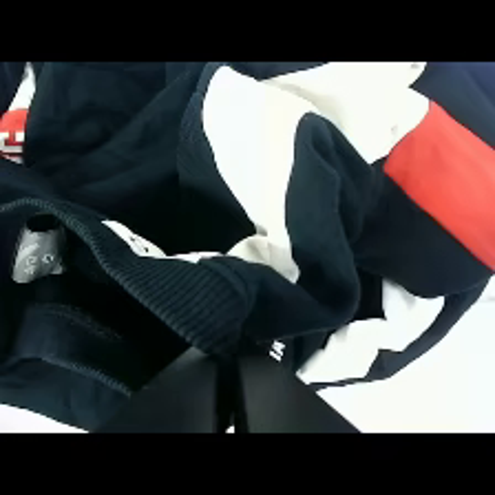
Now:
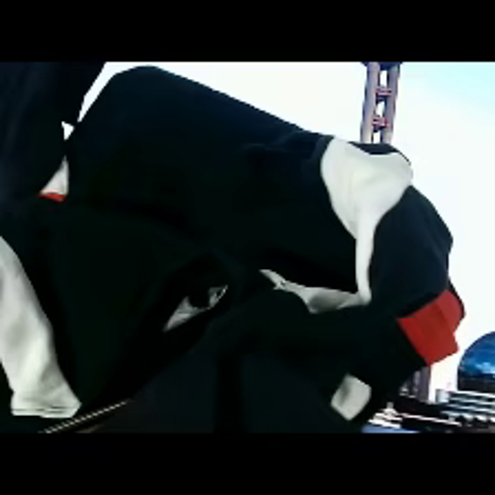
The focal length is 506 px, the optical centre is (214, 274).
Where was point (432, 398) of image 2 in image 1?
out of view
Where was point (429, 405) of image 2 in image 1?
out of view
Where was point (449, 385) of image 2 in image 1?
out of view
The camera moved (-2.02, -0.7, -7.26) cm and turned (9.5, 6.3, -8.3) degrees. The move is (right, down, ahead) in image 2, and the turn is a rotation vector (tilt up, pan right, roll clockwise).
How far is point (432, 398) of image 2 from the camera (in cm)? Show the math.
Match in image 1: out of view, so can't triangulate
Depth ≈ 38.8 cm
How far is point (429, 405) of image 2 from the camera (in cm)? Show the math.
Match in image 1: out of view, so can't triangulate
Depth ≈ 38.8 cm
